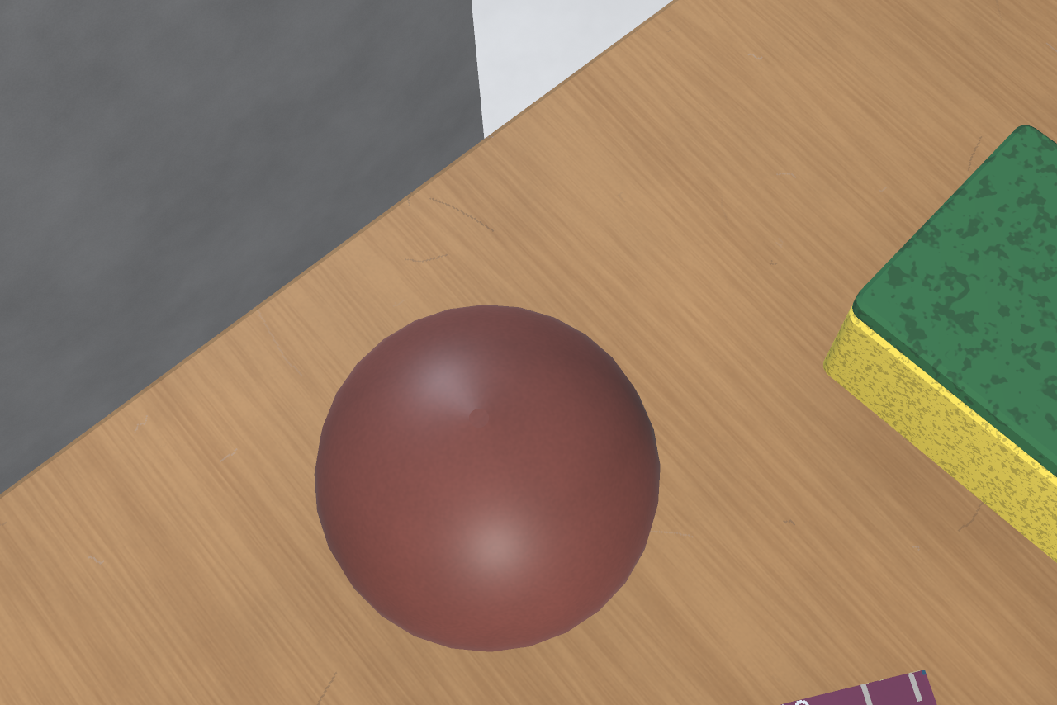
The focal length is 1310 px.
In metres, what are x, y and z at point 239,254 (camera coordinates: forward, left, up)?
(0.740, 0.164, 0.055)

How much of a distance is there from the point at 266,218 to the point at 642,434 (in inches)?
20.70

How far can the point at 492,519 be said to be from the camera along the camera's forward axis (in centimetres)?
22.2

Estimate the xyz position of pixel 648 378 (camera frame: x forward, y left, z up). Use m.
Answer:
(0.298, -0.027, -0.006)

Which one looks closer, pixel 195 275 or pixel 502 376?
pixel 502 376

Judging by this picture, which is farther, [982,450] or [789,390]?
[789,390]

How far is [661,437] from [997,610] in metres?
0.08

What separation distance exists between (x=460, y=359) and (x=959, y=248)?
0.11m

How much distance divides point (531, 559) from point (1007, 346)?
0.11 meters

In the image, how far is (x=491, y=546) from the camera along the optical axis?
22.3 centimetres

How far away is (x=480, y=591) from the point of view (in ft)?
0.74

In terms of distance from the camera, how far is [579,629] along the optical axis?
27.6cm

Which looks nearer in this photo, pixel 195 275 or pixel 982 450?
pixel 982 450

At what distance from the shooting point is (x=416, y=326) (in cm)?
24.5

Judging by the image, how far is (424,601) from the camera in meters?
0.23

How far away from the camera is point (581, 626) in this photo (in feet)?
0.91

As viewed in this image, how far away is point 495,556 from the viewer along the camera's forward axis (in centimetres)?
22.3

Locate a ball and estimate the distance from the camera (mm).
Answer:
(487, 478), 221 mm
